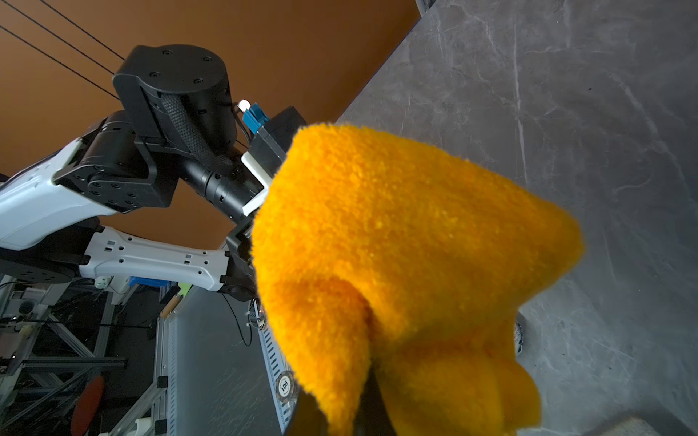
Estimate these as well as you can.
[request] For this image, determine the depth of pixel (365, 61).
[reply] 69.5cm
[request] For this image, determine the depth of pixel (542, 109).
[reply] 38.6cm
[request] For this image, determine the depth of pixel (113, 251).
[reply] 38.1cm
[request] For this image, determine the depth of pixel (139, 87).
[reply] 17.9cm
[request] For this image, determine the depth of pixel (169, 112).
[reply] 18.6cm
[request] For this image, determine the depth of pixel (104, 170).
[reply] 21.8cm
